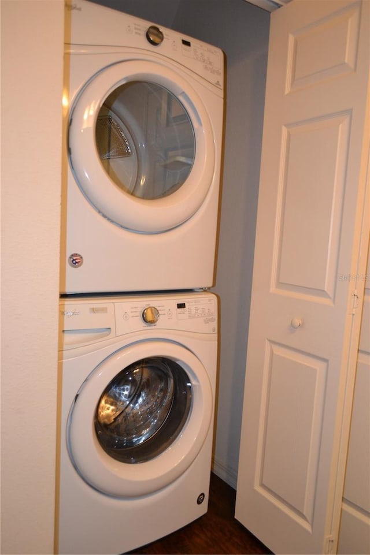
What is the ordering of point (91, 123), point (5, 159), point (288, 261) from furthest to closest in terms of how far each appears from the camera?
point (288, 261) > point (91, 123) > point (5, 159)

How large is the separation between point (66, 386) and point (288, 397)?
27.5 inches

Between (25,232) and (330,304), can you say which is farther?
(330,304)

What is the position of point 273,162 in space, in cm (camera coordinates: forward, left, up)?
(136, -29, 38)

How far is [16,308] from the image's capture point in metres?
0.62

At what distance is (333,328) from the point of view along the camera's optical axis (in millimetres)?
1187

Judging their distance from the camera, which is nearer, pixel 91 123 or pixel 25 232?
pixel 25 232

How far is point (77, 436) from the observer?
116cm

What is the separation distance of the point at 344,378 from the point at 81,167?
0.95m

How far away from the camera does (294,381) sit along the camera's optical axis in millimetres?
1313

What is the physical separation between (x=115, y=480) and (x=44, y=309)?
81cm

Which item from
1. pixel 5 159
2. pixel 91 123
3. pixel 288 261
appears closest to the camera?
pixel 5 159

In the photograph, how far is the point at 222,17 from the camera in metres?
1.77

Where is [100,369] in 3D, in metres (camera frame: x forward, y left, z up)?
(1.18, 0.24, -0.27)

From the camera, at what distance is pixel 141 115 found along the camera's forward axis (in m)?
1.29

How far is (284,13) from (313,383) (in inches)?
45.7

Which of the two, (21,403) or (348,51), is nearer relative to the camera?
(21,403)

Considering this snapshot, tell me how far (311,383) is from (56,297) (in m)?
0.88

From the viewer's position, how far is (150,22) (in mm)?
1234

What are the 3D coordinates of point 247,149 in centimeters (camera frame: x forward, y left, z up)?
(168, -26, 52)

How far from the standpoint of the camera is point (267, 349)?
4.64 ft

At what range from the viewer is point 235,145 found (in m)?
1.75

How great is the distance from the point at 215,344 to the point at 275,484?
51cm
